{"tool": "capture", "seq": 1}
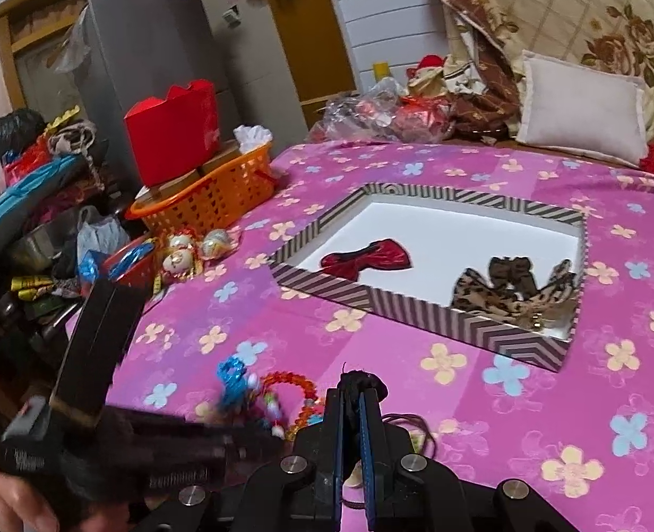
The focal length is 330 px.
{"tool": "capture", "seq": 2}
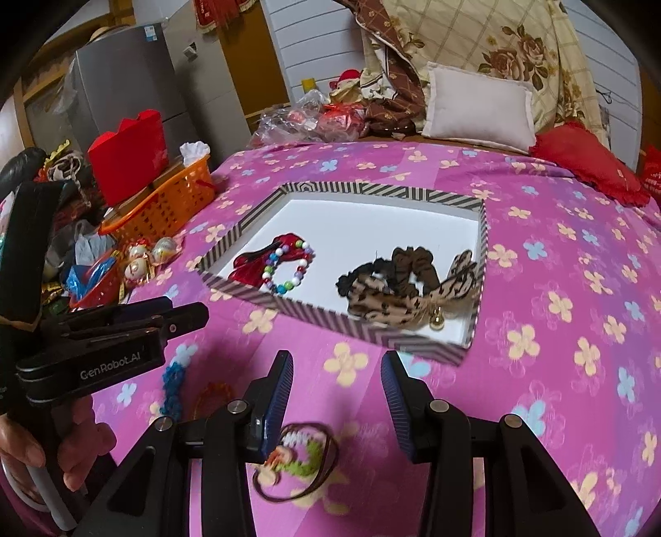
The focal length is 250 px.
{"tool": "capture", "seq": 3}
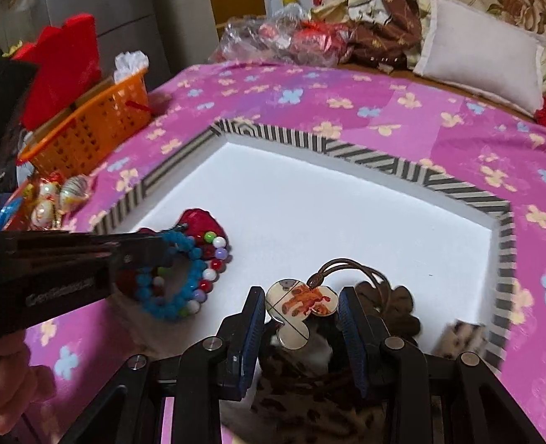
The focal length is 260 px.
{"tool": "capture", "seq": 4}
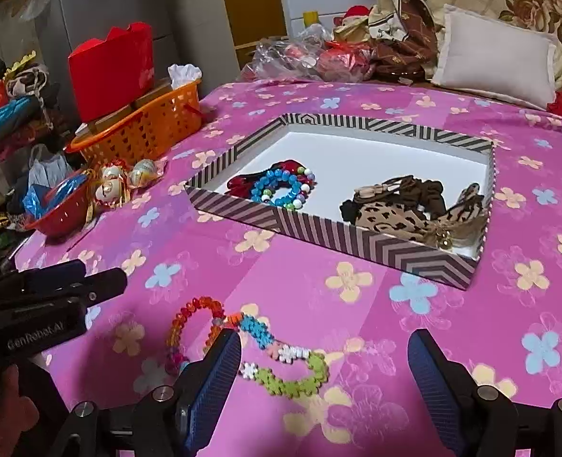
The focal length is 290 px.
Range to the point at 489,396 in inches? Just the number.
2
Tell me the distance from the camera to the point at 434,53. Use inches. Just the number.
29
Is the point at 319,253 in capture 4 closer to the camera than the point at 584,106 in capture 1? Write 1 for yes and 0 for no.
1
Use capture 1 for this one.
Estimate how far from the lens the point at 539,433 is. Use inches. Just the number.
7
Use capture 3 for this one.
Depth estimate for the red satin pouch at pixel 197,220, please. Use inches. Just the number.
8
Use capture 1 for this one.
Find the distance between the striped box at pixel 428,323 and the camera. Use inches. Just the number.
11
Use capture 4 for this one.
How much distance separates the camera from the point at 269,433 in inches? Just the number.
6
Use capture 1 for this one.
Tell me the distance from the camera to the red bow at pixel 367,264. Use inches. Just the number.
15
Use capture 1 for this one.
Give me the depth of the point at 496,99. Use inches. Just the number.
31
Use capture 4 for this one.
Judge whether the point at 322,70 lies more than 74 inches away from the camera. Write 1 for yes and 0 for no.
0
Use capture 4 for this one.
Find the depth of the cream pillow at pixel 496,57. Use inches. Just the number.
24
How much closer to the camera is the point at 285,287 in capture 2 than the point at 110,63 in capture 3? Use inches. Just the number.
22
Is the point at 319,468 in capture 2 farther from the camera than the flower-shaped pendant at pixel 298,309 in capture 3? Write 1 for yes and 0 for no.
1
